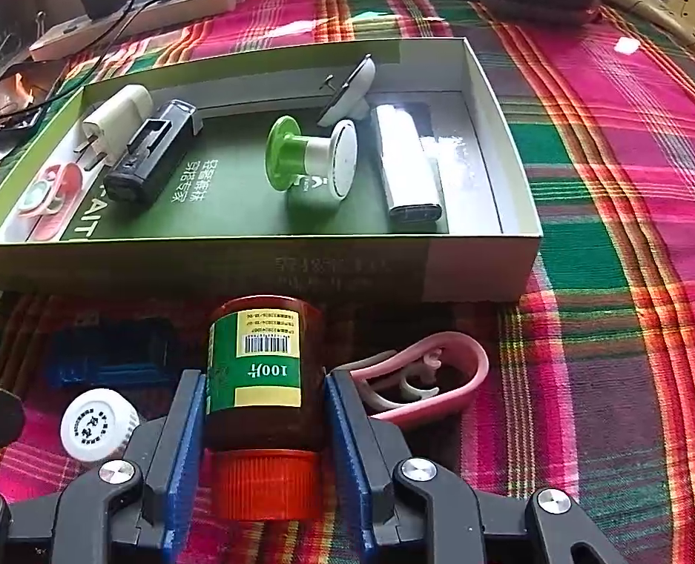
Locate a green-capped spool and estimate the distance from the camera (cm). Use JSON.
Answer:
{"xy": [309, 158], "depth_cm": 18.4}

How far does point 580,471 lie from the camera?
0.402 ft

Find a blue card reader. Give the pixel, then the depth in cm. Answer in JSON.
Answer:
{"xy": [109, 355], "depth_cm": 14.5}

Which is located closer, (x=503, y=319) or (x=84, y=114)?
(x=503, y=319)

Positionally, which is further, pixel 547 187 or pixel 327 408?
pixel 547 187

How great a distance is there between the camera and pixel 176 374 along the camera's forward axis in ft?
0.489

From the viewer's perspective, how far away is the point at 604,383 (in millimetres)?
139

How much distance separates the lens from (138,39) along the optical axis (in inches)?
15.10

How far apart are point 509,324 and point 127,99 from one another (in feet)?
0.732

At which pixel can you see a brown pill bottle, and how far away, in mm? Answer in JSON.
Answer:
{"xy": [265, 373], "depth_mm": 100}

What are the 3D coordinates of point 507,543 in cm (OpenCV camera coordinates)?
(3.1, 4.6, 6.9)

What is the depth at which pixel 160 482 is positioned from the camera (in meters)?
0.071

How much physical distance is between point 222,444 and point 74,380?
80 millimetres

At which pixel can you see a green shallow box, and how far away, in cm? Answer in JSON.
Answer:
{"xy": [480, 270], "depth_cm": 14.7}

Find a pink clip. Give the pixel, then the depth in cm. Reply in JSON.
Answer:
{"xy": [428, 377], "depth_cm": 13.4}

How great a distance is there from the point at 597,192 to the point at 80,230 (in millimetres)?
257

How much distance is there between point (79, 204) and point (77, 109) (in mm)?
78

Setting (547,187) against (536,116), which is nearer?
(547,187)

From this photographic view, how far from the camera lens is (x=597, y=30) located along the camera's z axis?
12.56 inches

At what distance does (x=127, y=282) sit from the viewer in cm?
16.5

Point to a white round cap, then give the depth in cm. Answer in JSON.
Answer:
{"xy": [99, 425], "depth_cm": 12.3}

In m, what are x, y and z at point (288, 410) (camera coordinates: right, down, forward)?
(-0.012, 0.029, 0.098)

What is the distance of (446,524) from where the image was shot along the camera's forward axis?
0.068 meters
